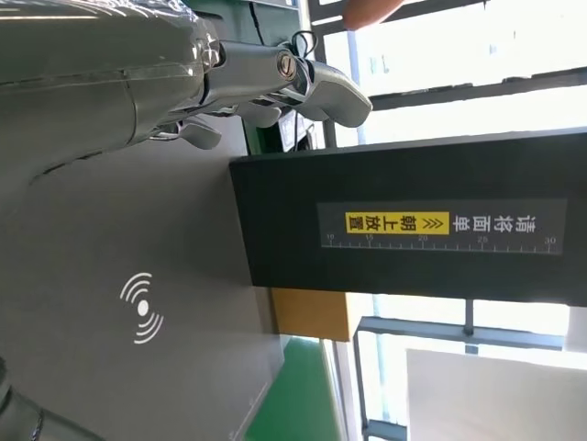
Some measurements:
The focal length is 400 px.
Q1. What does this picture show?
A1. A grey robotic hand reaches over a grey surface beside a dark panel with a Chinese label and a ruler scale, with bright windows in the background.

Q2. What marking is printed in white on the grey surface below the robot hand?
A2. A dot with curved wave lines

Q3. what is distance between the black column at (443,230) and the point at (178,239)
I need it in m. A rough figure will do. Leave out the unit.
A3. 0.23

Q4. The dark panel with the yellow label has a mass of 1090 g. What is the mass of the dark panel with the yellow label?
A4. 1090 g

